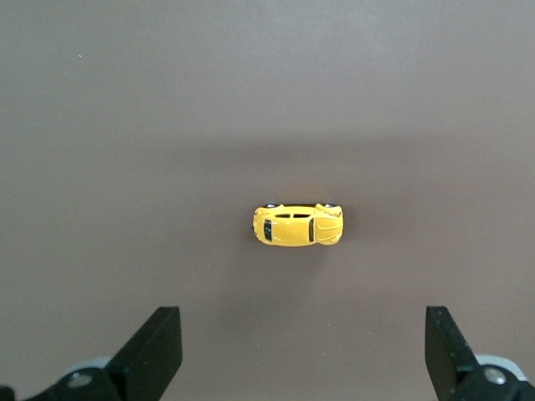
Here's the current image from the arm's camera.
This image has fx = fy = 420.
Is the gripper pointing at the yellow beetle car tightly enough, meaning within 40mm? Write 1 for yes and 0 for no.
0

